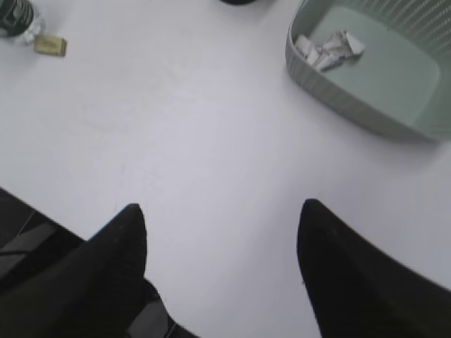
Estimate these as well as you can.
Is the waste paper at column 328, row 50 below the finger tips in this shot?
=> no
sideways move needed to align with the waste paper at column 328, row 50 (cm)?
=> right by 13 cm
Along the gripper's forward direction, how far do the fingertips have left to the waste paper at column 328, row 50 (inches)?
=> ~13 in
